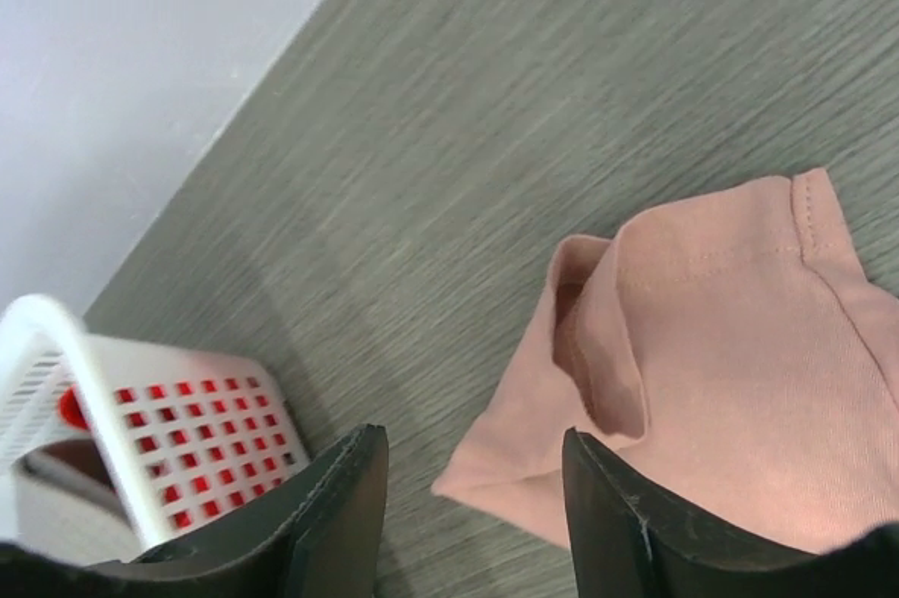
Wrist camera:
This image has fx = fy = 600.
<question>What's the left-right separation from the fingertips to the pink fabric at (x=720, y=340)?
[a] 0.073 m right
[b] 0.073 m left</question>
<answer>a</answer>
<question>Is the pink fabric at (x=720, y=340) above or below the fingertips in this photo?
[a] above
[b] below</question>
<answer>a</answer>
